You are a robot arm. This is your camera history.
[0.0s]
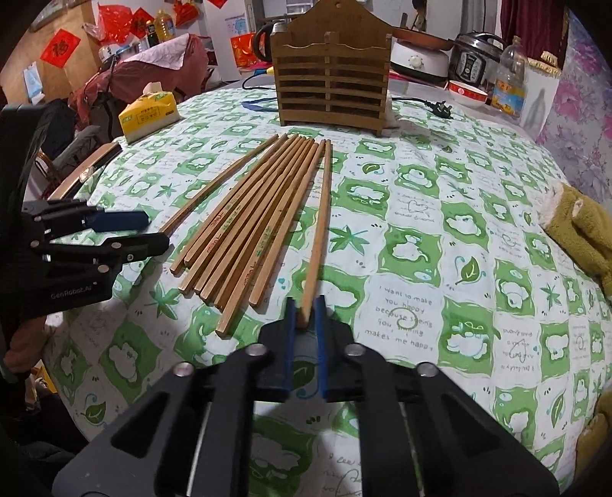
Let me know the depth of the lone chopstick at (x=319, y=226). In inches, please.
6.5 in.
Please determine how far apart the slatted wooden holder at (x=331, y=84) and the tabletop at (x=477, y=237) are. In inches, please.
9.2 in or so.
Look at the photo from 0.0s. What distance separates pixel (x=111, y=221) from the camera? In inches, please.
It's roughly 5.7 in from the lens.
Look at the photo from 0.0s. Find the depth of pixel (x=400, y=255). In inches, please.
Looks like 5.7 in.
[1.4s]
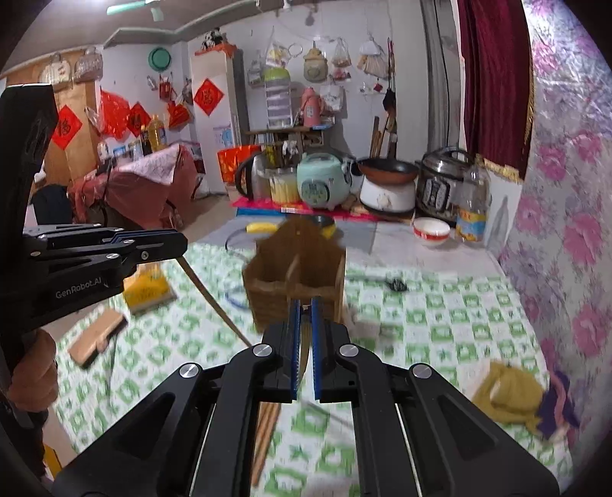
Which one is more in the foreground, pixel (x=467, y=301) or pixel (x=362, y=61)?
Pixel (x=467, y=301).
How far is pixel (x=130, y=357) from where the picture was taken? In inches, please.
Somewhere near 12.0 in.
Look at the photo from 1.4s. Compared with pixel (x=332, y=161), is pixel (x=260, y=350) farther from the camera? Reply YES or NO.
NO
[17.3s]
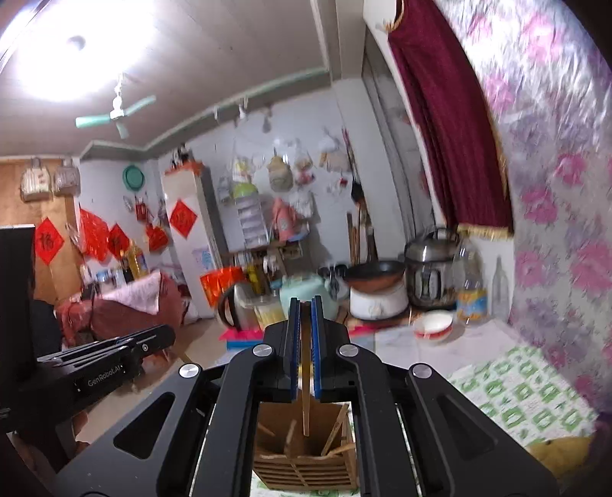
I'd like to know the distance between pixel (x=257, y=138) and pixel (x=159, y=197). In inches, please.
Looks like 60.6 in.
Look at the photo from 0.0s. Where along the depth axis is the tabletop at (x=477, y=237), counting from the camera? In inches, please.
Close to 5.9 in.
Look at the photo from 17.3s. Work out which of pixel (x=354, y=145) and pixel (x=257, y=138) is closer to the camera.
The closer one is pixel (x=354, y=145).
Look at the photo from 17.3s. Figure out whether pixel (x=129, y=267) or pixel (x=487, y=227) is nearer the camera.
That would be pixel (x=487, y=227).
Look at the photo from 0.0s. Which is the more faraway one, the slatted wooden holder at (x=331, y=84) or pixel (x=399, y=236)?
The farther one is the slatted wooden holder at (x=331, y=84).
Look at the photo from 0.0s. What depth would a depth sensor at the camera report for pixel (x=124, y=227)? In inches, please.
Its depth is about 6.2 in.
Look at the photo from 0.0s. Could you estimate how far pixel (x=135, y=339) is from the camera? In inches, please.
The depth is 4.3 in.
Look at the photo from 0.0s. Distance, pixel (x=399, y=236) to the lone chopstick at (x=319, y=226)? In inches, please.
Estimated: 2.2 in.
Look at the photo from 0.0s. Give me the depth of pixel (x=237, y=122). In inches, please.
Around 12.3 in.
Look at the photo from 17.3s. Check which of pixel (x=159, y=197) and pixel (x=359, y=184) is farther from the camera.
Pixel (x=159, y=197) is further.
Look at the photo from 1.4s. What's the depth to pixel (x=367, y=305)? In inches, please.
I'd say 17.5 in.
